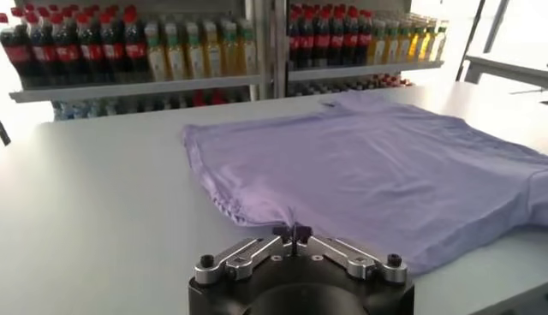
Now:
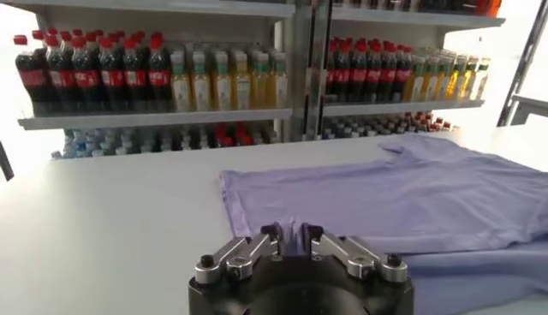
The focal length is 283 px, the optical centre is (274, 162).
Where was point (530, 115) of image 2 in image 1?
[483, 74]
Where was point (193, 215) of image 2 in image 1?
[160, 154]
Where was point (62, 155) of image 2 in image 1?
[53, 125]
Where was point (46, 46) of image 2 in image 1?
[26, 23]
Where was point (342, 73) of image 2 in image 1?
[307, 39]
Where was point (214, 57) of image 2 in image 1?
[185, 29]
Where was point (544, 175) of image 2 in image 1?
[439, 118]
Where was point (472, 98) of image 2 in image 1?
[432, 59]
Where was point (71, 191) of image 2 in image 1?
[67, 142]
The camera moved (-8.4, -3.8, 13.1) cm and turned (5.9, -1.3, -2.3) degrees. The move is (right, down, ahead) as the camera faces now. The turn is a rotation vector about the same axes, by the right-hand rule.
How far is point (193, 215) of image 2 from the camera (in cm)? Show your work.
Same point in image 1: (160, 154)
Lens distortion: small
Corrected for the turn = (160, 154) rotated by (-5.9, 1.3, 2.3) degrees = (167, 179)
Disparity in y = 179 - 215 = -36 px
Pixels from centre = 179 - 162 = 17 px
Depth = (focal length × move down - pixels from centre × move ahead) / disparity = (283 × (-3.8) - 17 × 13.1) / (-36) = (-1075.4 - 222.7) / (-36) = -1298.1 / (-36) = 36.1 cm
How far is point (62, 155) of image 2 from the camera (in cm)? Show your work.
Same point in image 1: (53, 125)
Lens distortion: small
Corrected for the turn = (53, 125) rotated by (-5.9, 1.3, 2.3) degrees = (66, 146)
Disparity in y = 146 - 155 = -9 px, too small to triangulate
Estimated depth ≈ 102.9 cm
